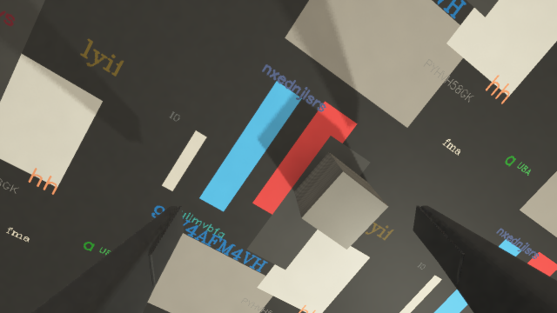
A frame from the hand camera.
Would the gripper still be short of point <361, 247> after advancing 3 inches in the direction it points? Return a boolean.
false

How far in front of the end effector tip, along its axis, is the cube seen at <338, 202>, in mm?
~5 millimeters

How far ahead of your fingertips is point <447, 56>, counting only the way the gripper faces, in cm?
~3.4 centimeters

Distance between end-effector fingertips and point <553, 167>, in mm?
~141 millimeters

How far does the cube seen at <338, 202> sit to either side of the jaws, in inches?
right: 0.7 inches

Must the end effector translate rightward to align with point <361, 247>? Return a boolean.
true

